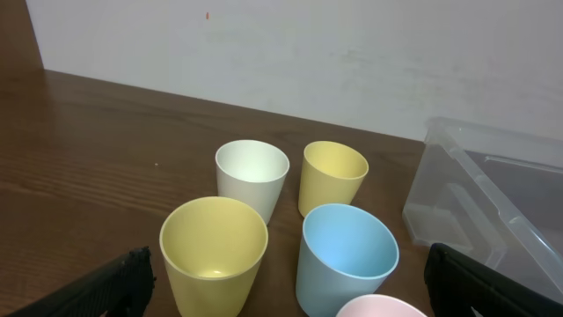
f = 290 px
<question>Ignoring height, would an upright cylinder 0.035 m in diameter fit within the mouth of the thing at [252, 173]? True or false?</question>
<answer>True.</answer>
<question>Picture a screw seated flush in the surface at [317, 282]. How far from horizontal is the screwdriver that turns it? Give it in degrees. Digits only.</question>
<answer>5</answer>
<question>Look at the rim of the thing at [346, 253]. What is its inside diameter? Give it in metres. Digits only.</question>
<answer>0.071</answer>
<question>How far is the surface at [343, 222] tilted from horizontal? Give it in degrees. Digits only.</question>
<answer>81</answer>
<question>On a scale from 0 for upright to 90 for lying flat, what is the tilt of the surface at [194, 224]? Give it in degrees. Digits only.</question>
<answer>9</answer>
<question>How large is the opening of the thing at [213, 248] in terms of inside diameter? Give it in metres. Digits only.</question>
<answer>0.073</answer>
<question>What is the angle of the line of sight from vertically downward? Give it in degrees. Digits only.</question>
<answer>58</answer>
